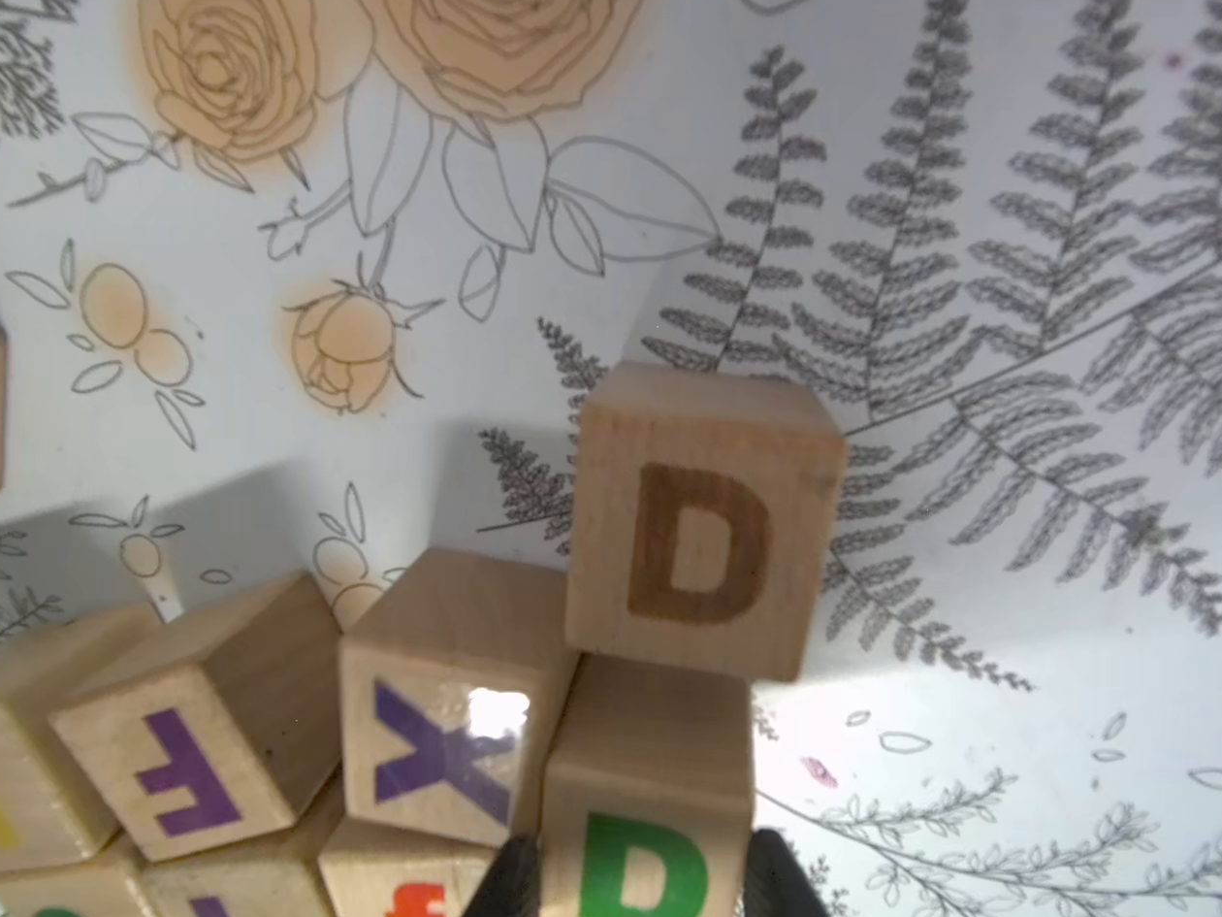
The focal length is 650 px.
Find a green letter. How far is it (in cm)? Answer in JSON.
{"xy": [614, 835], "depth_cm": 9.1}
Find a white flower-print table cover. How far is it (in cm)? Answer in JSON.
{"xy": [1105, 187], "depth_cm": 8.5}
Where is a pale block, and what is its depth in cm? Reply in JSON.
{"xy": [459, 660], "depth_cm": 8.7}
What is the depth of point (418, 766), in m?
0.092
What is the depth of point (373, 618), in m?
0.093
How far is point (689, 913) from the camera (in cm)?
9.4
